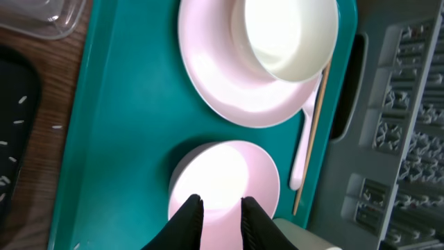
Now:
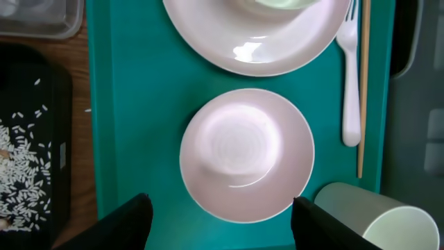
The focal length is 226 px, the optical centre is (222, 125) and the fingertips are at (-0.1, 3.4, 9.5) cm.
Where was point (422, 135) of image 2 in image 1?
[343, 189]
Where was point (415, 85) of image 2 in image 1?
[344, 152]
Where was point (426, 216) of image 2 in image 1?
out of view
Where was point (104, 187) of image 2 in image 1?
[61, 215]
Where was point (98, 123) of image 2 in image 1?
[73, 144]
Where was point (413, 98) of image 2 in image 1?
[341, 161]
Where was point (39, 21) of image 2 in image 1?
[25, 15]
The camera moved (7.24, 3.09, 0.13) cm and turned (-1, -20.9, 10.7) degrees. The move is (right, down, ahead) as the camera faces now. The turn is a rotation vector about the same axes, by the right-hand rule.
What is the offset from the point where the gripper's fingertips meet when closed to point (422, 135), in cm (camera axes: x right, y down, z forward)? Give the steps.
Same point in image 1: (343, 189)
Lens distortion: small
With the camera's turn undone = (343, 189) rotated by (1, 20.9, -10.7) degrees = (496, 165)
Parallax in x = 496 − 422 = 74 px
Pixels from centre = 496 − 222 = 274 px
Depth = (focal length × move right − pixels from centre × move ahead) / parallax = (226 × 7.24 − 274 × 0.13) / 74 = (1636.24 − 35.62) / 74 = 1600.62 / 74 = 21.6 cm
Right of the camera ≈ 19.3 cm
Down from the camera ≈ 1.0 cm
Offset = (right, down, depth) − fingertips = (19.3, 1.0, 21.6) − (-0.1, 3.4, 9.5) = (19.4, -2.4, 12.1) cm
Between the fingers? no
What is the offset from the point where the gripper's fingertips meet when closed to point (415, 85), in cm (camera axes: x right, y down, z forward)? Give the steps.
Same point in image 1: (344, 152)
Lens distortion: small
With the camera's turn undone = (344, 152) rotated by (1, 20.9, -10.7) degrees = (488, 116)
Parallax in x = 488 − 415 = 73 px
Pixels from centre = 488 − 222 = 266 px
Depth = (focal length × move right − pixels from centre × move ahead) / parallax = (226 × 7.24 − 266 × 0.13) / 73 = (1636.24 − 34.58) / 73 = 1601.66 / 73 = 21.9 cm
Right of the camera ≈ 18.9 cm
Down from the camera ≈ -4.0 cm
Offset = (right, down, depth) − fingertips = (18.9, -4.0, 21.9) − (-0.1, 3.4, 9.5) = (19.0, -7.4, 12.4) cm
Between the fingers? no
